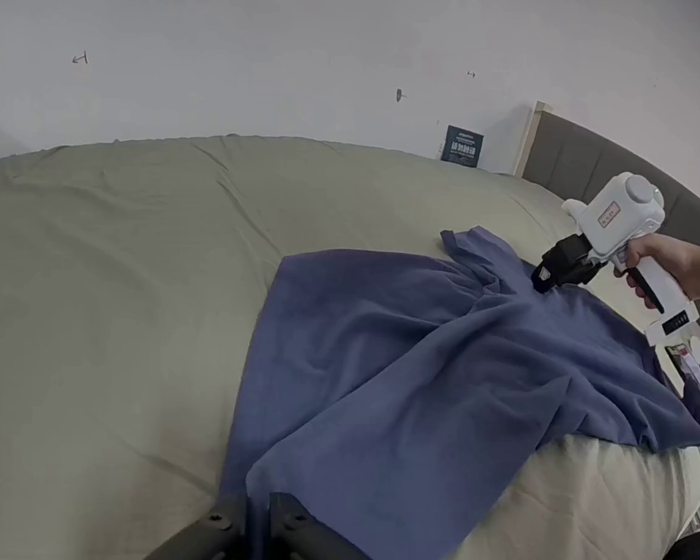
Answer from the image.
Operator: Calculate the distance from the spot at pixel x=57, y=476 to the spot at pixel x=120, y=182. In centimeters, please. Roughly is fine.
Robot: 51 cm.
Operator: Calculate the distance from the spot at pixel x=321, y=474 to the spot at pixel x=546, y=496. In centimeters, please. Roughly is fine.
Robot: 19 cm.
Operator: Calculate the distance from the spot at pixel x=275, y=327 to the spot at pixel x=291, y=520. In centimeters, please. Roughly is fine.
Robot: 20 cm.
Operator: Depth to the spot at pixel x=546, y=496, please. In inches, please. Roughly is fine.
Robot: 8 in.
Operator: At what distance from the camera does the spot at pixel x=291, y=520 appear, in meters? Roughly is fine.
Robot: 0.07 m.
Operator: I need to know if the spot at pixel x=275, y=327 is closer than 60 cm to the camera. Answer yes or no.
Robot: Yes.
